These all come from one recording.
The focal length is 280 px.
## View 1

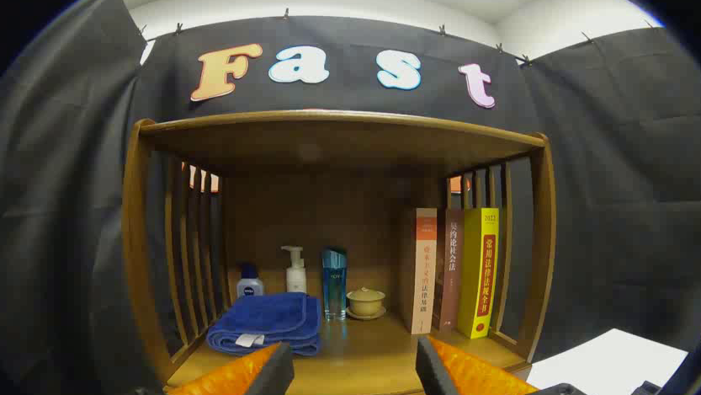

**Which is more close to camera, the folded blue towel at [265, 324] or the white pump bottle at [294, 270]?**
The folded blue towel

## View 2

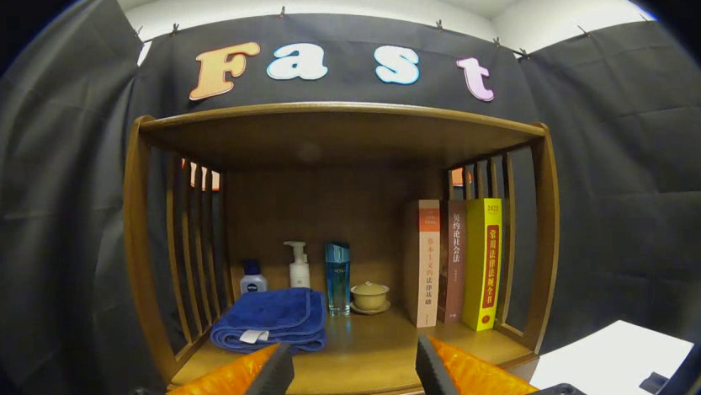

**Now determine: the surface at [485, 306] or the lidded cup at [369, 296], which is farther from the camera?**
The lidded cup at [369, 296]

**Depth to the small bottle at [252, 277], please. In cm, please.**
Around 56.2 centimeters

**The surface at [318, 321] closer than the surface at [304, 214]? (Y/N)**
Y

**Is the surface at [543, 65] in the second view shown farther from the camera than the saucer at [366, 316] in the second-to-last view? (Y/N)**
Y

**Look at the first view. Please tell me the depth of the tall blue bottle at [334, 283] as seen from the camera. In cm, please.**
Around 57.1 centimeters

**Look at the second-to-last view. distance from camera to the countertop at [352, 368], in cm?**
Around 34.1 centimeters

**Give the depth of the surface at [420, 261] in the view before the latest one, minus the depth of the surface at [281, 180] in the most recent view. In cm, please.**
-15.6 centimeters

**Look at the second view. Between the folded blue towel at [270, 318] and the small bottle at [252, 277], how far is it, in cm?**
Around 18.6 centimeters

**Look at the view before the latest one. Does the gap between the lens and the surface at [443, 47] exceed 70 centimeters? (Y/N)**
Y

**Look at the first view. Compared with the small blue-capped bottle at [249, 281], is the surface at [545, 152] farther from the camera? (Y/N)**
N

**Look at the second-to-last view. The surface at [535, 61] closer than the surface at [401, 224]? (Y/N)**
N

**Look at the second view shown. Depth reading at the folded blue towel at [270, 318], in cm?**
Around 39.8 centimeters

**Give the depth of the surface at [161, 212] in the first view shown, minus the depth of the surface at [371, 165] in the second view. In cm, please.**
20.3 centimeters

